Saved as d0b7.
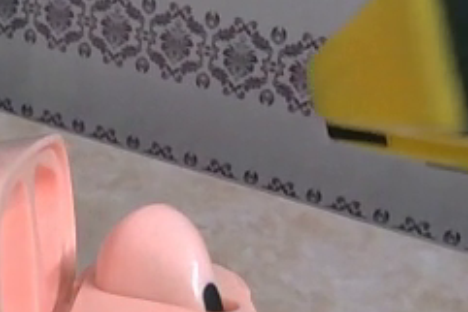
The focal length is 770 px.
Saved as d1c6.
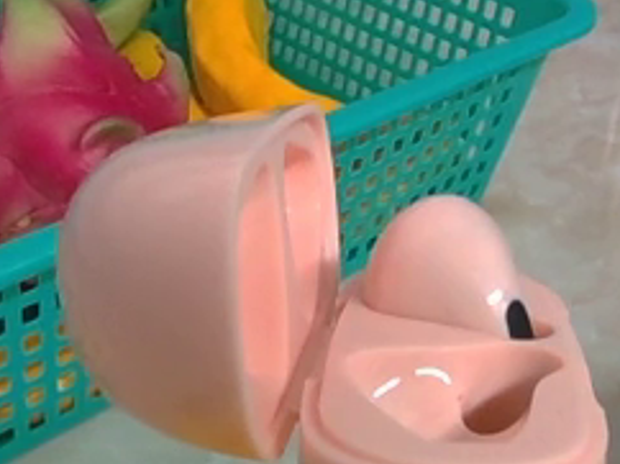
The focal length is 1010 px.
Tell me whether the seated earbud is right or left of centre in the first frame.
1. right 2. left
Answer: 2.
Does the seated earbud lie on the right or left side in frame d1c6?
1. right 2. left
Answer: 1.
